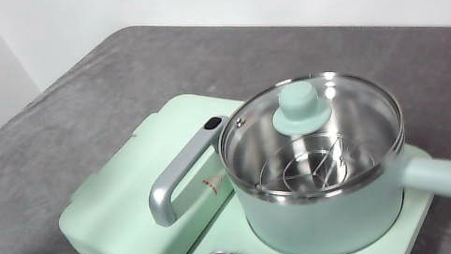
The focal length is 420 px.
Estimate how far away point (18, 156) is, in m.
0.81
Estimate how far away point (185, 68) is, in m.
0.83
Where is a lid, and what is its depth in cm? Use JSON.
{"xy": [276, 154], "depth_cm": 40.2}
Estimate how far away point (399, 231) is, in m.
0.38
